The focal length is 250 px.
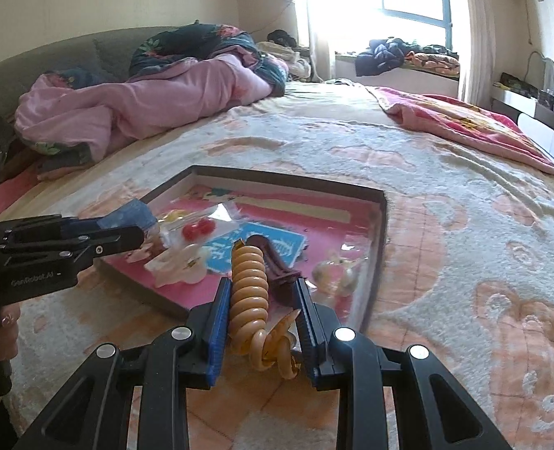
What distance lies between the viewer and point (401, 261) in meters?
0.248

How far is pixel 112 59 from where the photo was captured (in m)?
0.973

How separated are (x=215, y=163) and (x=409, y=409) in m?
0.496

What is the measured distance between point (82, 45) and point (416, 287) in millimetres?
1676

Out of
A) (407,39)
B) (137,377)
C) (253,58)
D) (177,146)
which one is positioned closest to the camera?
(137,377)

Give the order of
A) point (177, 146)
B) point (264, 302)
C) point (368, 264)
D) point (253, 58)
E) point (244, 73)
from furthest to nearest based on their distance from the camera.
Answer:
point (253, 58) > point (244, 73) > point (177, 146) > point (368, 264) > point (264, 302)

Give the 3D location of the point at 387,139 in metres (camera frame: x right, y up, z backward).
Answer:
(0.264, 0.200, -0.535)

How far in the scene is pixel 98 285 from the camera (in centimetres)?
22.8

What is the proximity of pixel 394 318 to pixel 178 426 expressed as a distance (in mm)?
198

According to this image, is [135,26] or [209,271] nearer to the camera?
[209,271]

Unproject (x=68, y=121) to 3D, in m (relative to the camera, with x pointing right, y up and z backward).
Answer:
(-0.618, 0.312, -0.515)

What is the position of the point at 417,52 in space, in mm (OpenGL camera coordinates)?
(1559, 1847, -1932)

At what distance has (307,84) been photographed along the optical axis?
143.9cm

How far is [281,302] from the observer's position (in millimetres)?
191

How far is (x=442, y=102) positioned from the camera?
3.533 ft

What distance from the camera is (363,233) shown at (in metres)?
0.285

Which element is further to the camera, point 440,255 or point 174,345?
point 440,255

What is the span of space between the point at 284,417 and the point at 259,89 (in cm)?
107.7

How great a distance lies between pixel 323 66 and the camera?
7.105 feet

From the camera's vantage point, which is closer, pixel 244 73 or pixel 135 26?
pixel 244 73

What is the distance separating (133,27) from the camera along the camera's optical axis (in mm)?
1161

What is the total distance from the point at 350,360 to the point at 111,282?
267 millimetres

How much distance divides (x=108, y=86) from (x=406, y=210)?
0.843 meters
